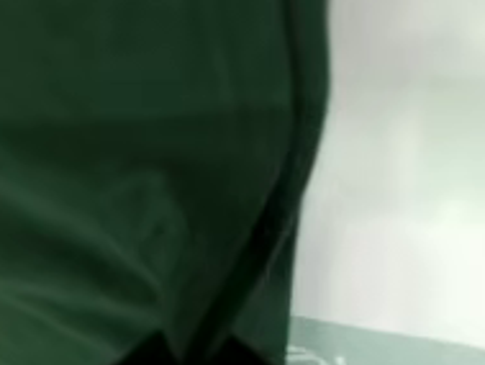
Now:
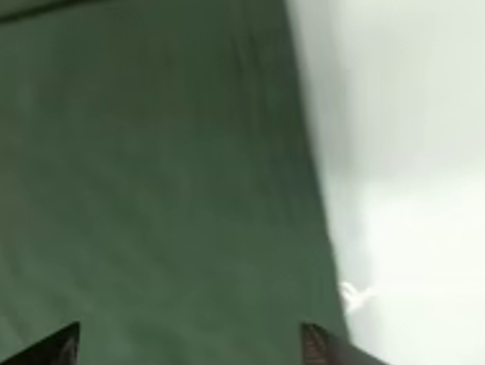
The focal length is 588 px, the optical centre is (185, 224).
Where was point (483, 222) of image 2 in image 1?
out of view
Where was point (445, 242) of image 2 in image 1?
out of view
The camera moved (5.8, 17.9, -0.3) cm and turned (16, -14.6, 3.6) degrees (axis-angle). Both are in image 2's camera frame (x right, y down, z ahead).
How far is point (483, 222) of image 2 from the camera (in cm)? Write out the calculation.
Same point in image 1: out of view, so can't triangulate
Estimated depth ≈ 18.1 cm
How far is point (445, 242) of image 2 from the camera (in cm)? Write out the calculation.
Same point in image 1: out of view, so can't triangulate
Estimated depth ≈ 19.1 cm
